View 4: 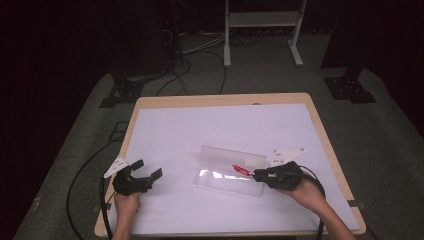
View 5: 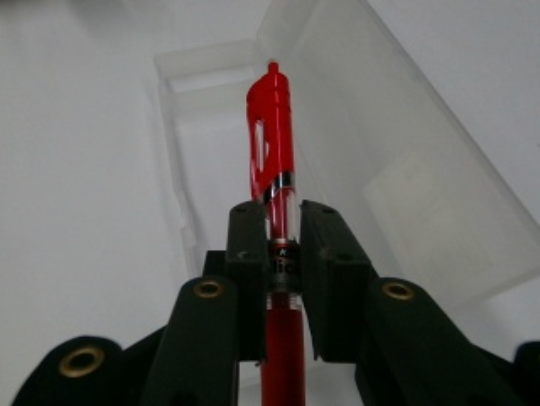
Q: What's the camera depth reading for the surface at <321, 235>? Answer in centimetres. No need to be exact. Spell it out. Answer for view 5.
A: Eight centimetres
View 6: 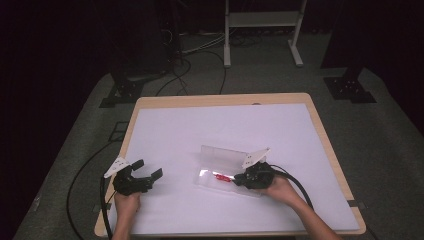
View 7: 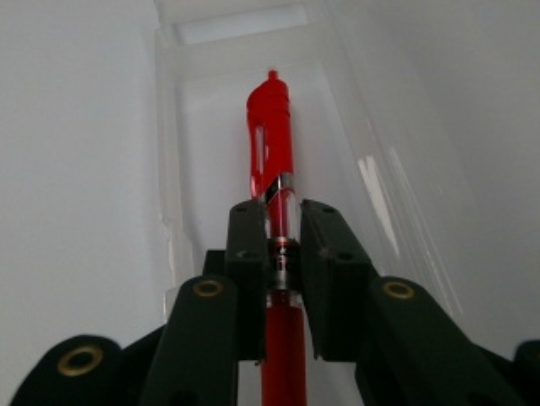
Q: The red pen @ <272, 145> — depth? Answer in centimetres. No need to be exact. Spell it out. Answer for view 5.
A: Eleven centimetres
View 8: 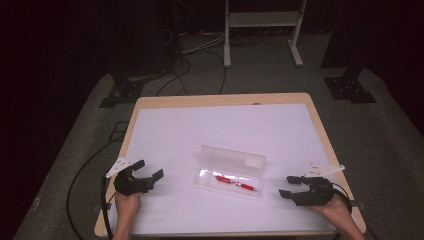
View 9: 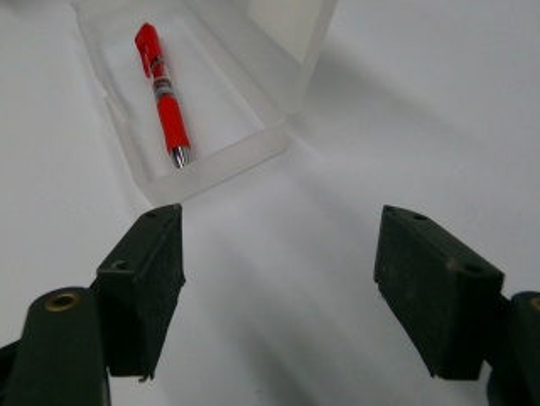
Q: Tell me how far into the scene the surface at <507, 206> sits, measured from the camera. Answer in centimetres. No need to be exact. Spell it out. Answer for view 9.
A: Fifteen centimetres
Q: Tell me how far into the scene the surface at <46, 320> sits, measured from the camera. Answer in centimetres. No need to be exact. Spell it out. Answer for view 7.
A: Twelve centimetres
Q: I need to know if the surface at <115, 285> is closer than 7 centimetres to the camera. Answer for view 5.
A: Nope
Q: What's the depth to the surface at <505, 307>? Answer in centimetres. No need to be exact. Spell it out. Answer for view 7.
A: Twelve centimetres
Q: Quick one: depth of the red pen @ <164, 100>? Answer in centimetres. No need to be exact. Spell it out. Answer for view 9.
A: Nineteen centimetres
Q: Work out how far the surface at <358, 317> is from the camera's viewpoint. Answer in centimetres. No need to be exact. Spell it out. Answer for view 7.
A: Seven centimetres
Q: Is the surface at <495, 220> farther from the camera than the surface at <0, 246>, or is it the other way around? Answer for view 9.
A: The surface at <0, 246>
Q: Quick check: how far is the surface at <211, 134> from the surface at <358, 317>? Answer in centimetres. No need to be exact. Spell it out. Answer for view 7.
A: Ten centimetres
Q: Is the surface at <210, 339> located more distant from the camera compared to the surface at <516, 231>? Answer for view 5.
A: Nope
